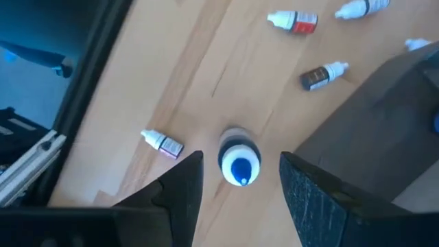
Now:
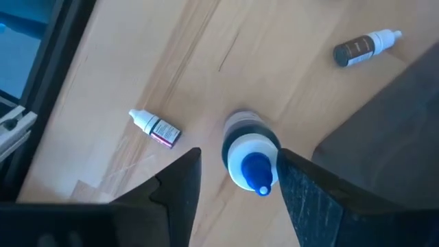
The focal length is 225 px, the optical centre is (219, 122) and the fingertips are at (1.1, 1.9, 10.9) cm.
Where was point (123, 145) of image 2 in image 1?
[136, 159]
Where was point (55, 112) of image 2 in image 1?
[79, 134]
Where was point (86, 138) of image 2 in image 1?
[105, 155]
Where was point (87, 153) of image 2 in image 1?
[106, 167]
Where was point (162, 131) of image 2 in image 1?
[169, 146]
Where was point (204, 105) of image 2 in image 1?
[201, 123]
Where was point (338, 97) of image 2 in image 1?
[306, 113]
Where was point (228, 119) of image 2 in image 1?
[222, 135]
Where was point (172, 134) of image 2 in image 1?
[176, 148]
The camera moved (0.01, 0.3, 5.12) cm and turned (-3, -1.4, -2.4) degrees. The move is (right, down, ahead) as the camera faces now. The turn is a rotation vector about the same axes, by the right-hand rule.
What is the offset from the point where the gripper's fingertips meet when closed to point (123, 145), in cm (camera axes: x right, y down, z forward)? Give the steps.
Same point in image 1: (136, 159)
Lens distortion: small
Without the rotation = (136, 159) rotated by (3, 1.4, 2.4) degrees = (142, 143)
Shift in x = 142 - 123 = 19 px
Pixels from centre = 142 - 219 = -77 px
Depth = (focal length · move right - pixels from centre · move ahead) / shift = (225 · 0.01 - (-77) · 5.12) / 19 = (2.25 - (-394.24)) / 19 = 396.49 / 19 = 20.9 cm
Right of the camera = (x - centre x) · depth / focal length = (123 - 219) · 20.9 / 225 = -8.9 cm
Down from the camera = (y - centre y) · depth / focal length = (145 - 122) · 20.9 / 225 = 2.1 cm
Offset = (right, down, depth) - fingertips = (-8.9, 2.1, 20.9) - (1.1, 1.9, 10.9) = (-10.0, 0.2, 10.0) cm
Is that point where the fingertips would close? no
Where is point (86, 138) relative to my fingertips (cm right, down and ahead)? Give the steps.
Same point in image 1: (105, 155)
Lens distortion: small
Without the rotation = (105, 155) rotated by (3, 1.4, 2.4) degrees = (111, 138)
Shift in x = 111 - 86 = 25 px
Pixels from centre = 111 - 219 = -108 px
Depth = (focal length · move right - pixels from centre · move ahead) / shift = (225 · 0.01 - (-108) · 5.12) / 25 = (2.25 - (-552.96)) / 25 = 555.21 / 25 = 22.2 cm
Right of the camera = (x - centre x) · depth / focal length = (86 - 219) · 22.2 / 225 = -13.1 cm
Down from the camera = (y - centre y) · depth / focal length = (138 - 122) · 22.2 / 225 = 1.6 cm
Offset = (right, down, depth) - fingertips = (-13.1, 1.6, 22.2) - (1.1, 1.9, 10.9) = (-14.2, -0.3, 11.3) cm
Is that point where the fingertips would close? no
